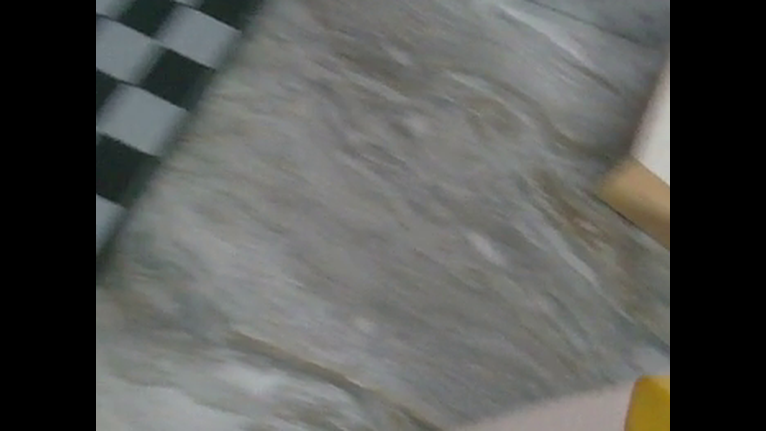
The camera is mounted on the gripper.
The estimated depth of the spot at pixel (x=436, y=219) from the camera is 19.2 inches.
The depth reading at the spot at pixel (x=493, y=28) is 23.2 inches.
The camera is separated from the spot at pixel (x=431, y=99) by 21.0 inches.
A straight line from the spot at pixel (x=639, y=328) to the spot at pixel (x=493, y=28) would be 11.3 inches long.
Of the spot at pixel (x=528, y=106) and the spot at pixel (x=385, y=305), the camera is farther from the spot at pixel (x=528, y=106).
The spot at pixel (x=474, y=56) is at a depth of 22.3 inches.
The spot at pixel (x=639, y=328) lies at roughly 19.8 inches from the camera.
